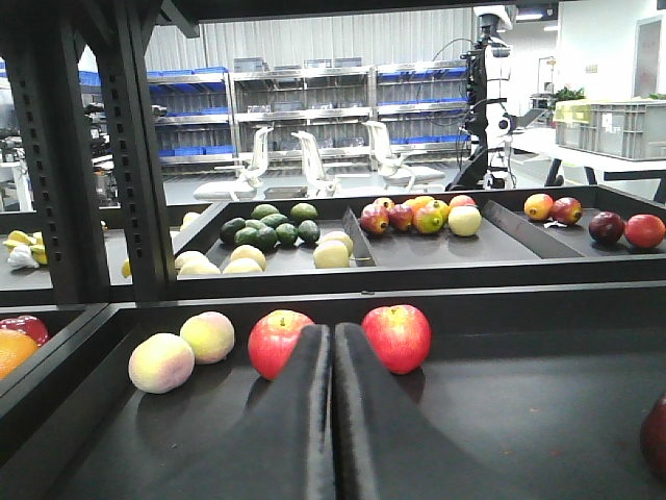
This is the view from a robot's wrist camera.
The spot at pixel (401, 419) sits 0.079 meters from the camera.
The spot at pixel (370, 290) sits 0.918 meters from the camera.
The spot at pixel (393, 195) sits 1.581 meters from the camera.
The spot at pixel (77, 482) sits 0.540 meters from the camera.
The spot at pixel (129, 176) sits 0.807 meters from the camera.
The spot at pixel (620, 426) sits 0.578 meters from the camera.
